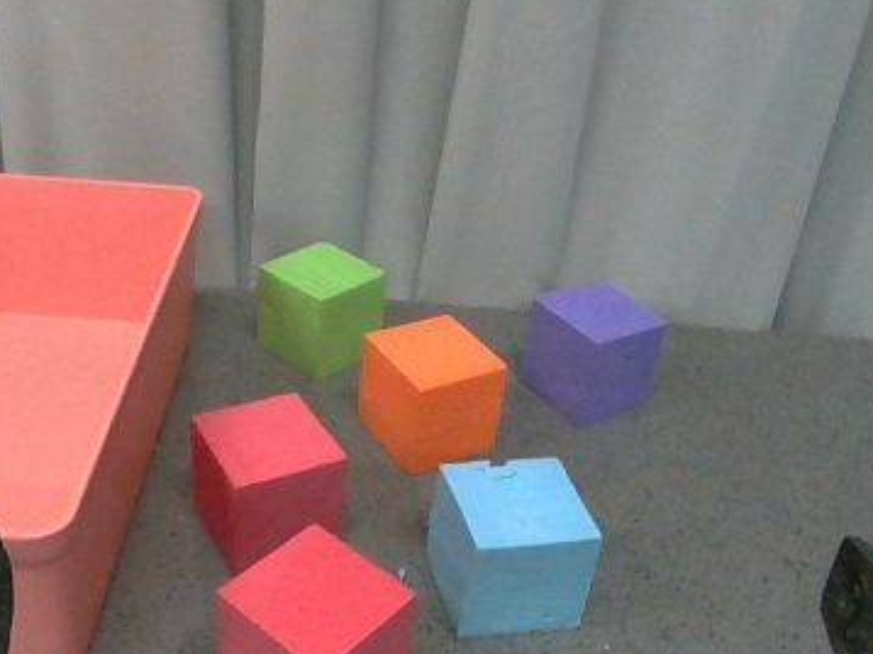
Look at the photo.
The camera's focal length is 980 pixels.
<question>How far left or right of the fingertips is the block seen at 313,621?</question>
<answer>1.3 centimetres to the left</answer>
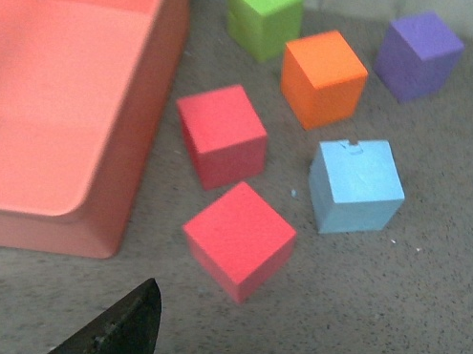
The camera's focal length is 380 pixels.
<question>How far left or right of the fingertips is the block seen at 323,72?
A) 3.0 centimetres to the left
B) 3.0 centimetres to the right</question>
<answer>B)</answer>
